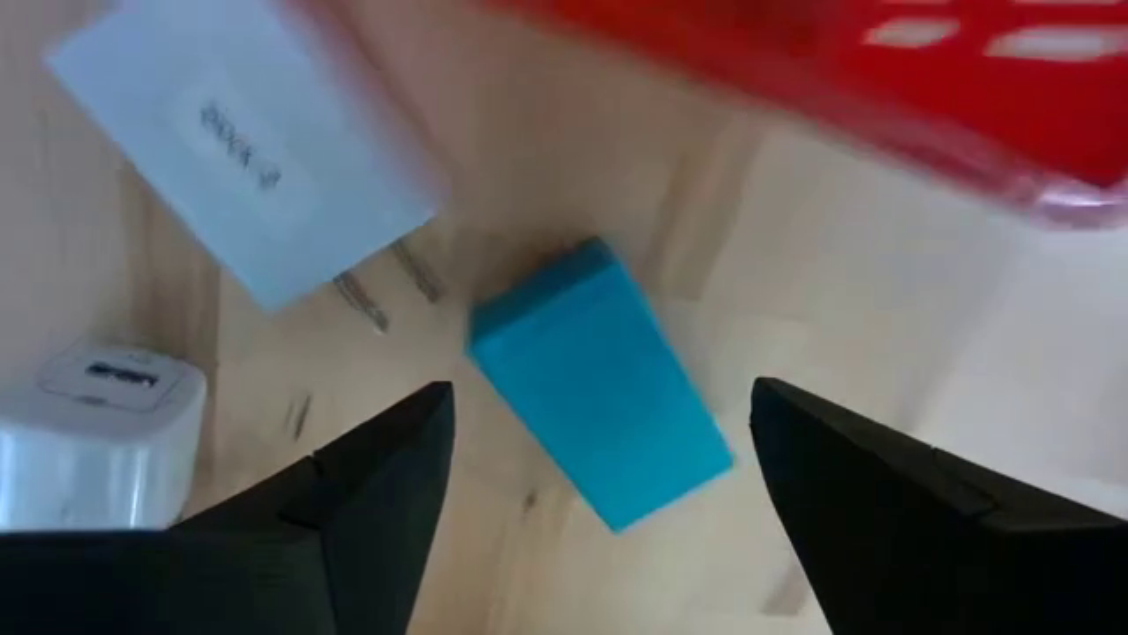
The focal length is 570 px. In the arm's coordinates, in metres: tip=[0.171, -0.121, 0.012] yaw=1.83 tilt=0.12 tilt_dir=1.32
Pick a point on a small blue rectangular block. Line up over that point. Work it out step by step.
Small blue rectangular block: at (570, 350)
Going straight down, the gripper lands at: (606, 380)
Offset right in the image ≈ -0.007 m
Offset up in the image ≈ 0.007 m
Image right, in the arm's axes = (cos(yaw), sin(yaw)) = (cos(1.83), sin(1.83)) = (-0.256, 0.967)
Image up, in the arm's axes = (-sin(yaw), cos(yaw)) = (-0.967, -0.256)
Move = offset right × image right + offset up × image up = -0.007 × (-0.256, 0.967) + 0.007 × (-0.967, -0.256) = (-0.005, -0.009) m
New position = tip + move = (0.171, -0.121) + (-0.005, -0.009) = (0.166, -0.130) m
Distance to move = √((-0.005)² + (-0.009)²) = 0.010 m
Lined up already (within 0.02 m)? 0.010 < 0.02, so yes
